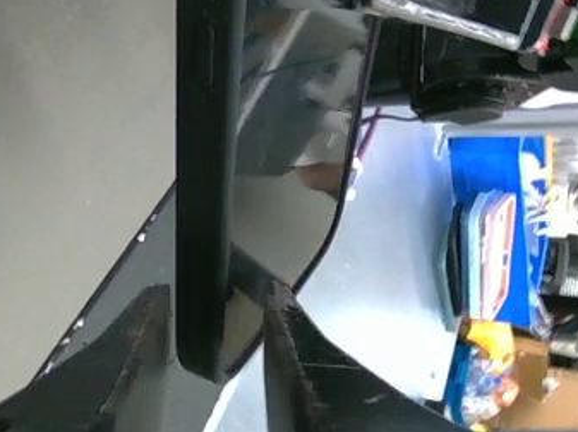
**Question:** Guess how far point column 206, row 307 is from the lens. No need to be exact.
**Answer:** 14 cm.

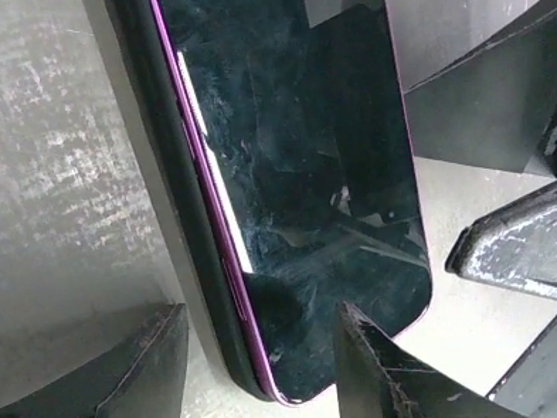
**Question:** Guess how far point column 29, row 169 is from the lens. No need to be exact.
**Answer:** 12 cm.

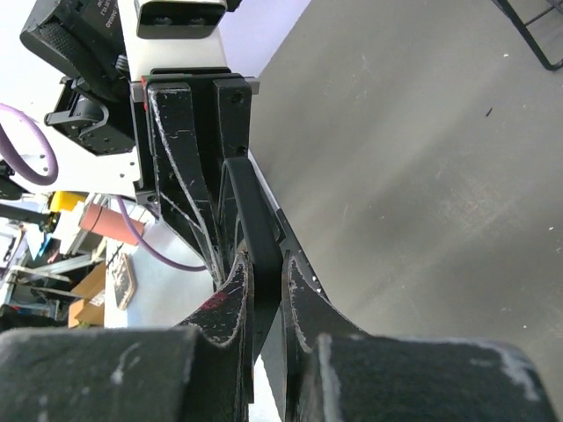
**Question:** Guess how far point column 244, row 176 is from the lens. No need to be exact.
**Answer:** 16 cm.

